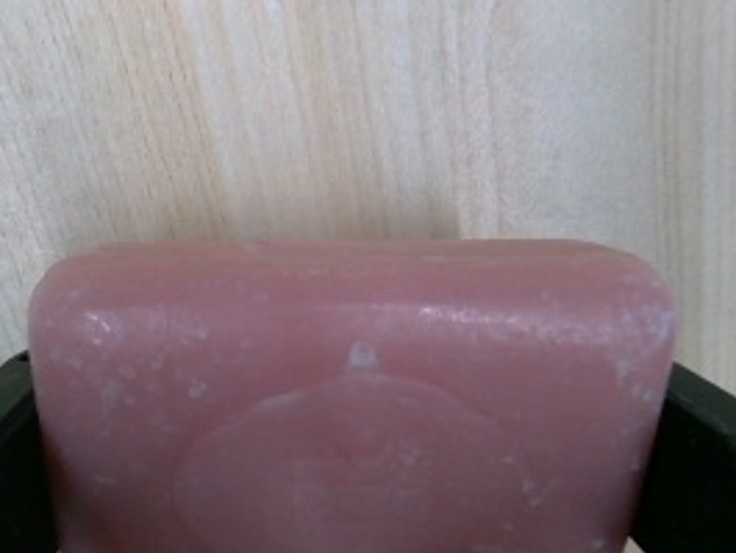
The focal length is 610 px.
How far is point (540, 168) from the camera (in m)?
0.109
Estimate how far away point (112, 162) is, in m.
0.104
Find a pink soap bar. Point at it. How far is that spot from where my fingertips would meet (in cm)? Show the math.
Where the fingertips would meet: at (330, 368), depth ≈ 11.2 cm
Pink soap bar: at (348, 429), depth ≈ 7.1 cm
Forward = object depth - fingertip depth = 7.1 - 11.2 = -4.1 cm
Right of the fingertips ≈ -0.1 cm
Down from the fingertips ≈ 0.5 cm
Distance = √(forward² + right² + down²) = √((-4.1)² + (-0.1)² + 0.5²) = 4.1 cm
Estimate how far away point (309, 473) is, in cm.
7.3
